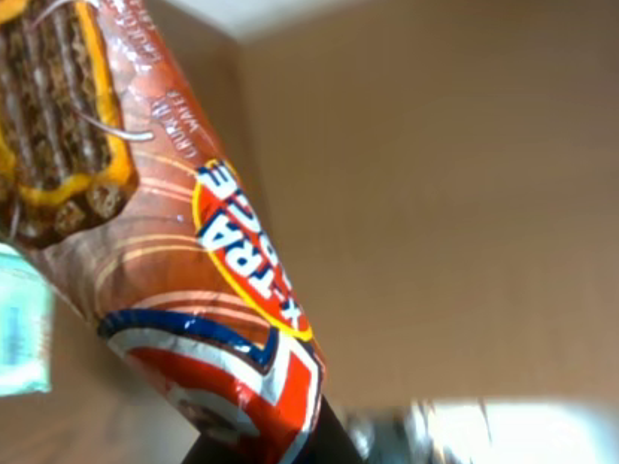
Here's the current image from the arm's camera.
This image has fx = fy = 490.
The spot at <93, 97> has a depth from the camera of 6.1 cm.
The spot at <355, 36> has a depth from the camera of 94.6 cm.
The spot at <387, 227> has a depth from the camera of 96.7 cm.
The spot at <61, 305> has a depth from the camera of 47.3 cm.
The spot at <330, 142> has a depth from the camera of 98.4 cm.
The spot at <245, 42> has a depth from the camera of 100.7 cm.
